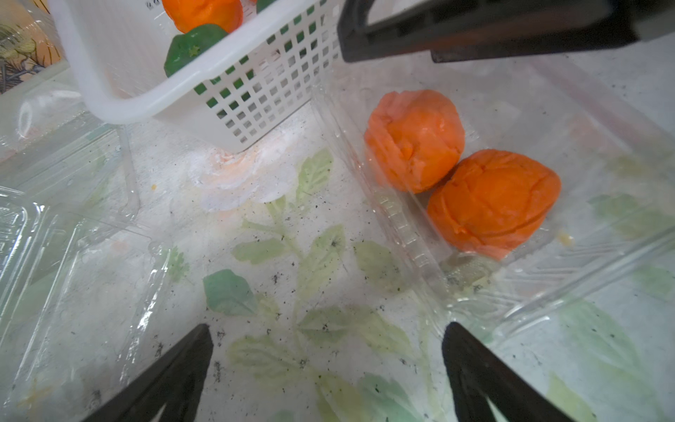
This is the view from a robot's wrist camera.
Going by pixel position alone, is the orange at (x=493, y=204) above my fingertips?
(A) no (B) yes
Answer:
B
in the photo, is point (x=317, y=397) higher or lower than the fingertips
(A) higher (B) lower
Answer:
B
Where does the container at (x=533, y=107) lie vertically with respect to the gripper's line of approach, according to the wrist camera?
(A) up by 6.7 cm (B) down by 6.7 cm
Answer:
A
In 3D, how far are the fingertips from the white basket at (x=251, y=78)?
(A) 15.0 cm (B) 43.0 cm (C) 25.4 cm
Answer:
A
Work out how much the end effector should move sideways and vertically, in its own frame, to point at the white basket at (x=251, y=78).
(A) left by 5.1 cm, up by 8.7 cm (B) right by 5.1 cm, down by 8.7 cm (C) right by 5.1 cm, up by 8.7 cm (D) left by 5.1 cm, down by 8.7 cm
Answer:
A
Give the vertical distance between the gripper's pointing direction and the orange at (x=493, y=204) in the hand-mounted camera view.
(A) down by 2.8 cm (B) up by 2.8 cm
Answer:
B
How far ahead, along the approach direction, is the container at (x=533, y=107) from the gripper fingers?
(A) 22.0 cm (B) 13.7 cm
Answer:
B
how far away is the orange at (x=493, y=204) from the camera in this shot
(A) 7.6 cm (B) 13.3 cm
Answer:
B
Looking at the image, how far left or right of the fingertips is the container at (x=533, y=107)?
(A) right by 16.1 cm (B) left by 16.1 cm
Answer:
A
